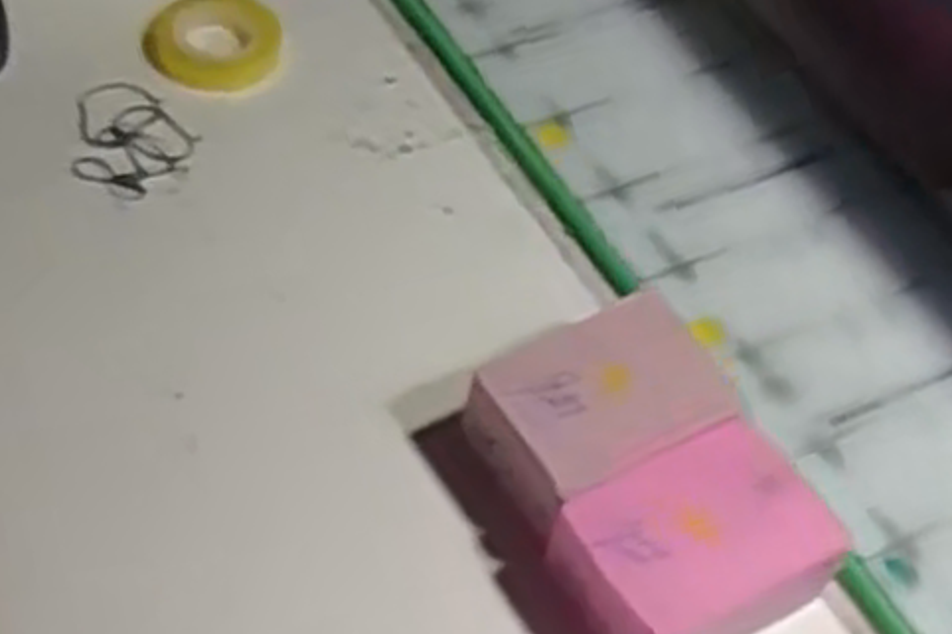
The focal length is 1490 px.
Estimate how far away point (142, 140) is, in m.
0.512
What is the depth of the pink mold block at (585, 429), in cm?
44.0
